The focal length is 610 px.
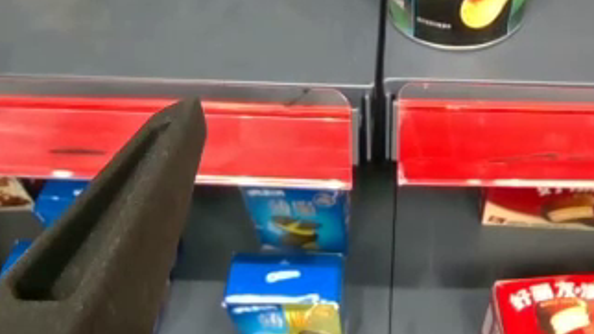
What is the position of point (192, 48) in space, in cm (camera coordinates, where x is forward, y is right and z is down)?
(29.8, -4.8, -5.7)

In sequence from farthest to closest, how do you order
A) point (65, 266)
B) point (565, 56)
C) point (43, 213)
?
1. point (43, 213)
2. point (565, 56)
3. point (65, 266)

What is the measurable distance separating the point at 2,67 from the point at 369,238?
17.19 inches

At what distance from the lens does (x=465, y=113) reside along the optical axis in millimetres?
265

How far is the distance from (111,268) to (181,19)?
24.2 centimetres

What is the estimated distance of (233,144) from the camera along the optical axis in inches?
11.34

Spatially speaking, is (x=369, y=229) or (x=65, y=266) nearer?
(x=65, y=266)

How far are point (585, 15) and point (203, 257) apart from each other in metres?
0.484

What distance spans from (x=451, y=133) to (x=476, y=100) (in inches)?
0.76

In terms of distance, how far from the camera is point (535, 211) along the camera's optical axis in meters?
0.624

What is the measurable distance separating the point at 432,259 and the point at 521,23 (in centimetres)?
39.4

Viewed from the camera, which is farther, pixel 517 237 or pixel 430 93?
pixel 517 237

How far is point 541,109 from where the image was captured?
0.257 metres

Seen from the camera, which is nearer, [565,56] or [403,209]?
[565,56]

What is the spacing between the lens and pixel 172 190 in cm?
11.0

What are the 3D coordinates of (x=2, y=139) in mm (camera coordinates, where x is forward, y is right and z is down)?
(301, -132, -13)

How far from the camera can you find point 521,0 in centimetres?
26.9

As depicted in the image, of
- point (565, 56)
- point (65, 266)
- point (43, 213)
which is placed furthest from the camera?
point (43, 213)

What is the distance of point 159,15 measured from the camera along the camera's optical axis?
1.029ft

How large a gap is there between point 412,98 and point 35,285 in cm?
20.9

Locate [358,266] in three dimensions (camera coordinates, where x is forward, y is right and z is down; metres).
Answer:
(0.646, 0.067, 0.105)

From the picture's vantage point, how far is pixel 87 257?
9.0 centimetres

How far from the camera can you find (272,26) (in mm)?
302
